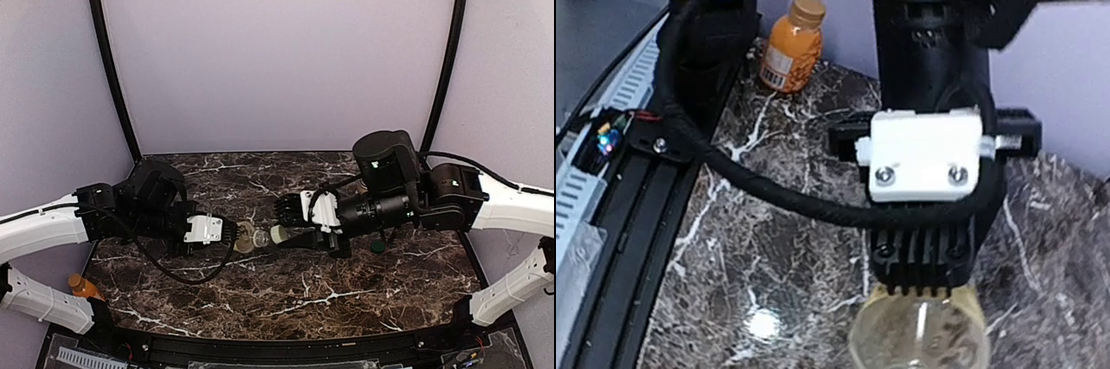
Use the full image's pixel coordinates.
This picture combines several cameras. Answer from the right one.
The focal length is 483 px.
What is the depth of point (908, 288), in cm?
17.6
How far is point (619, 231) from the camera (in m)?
0.40
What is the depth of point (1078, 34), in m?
0.62
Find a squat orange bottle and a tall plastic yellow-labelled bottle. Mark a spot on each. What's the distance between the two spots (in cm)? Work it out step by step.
Squat orange bottle: pixel (791, 41), depth ≈ 52.0 cm
Tall plastic yellow-labelled bottle: pixel (919, 339), depth ≈ 17.0 cm
Gap in the image plane ≈ 26.1 cm
Depth gap = 52.0 - 17.0 = 35.0 cm
Total distance = sqrt(gap in the image plane^2 + depth gap^2) = sqrt(26.1^2 + 35.0^2) = 43.7 cm
